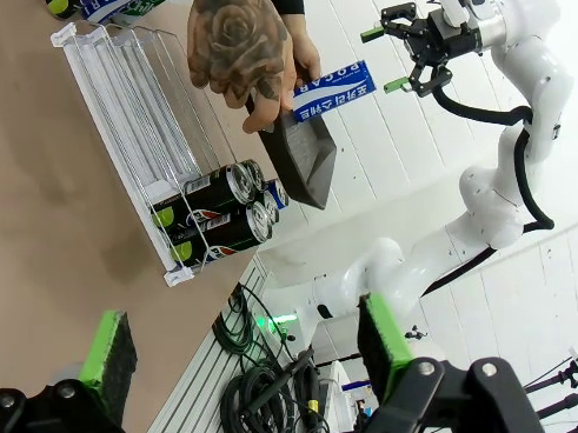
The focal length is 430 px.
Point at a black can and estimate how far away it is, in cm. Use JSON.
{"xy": [216, 194], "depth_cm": 52.6}
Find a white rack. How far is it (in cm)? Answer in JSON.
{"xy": [130, 80], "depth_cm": 64.5}
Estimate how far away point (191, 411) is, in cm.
70.1
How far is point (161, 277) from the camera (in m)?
0.553
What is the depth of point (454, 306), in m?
2.342
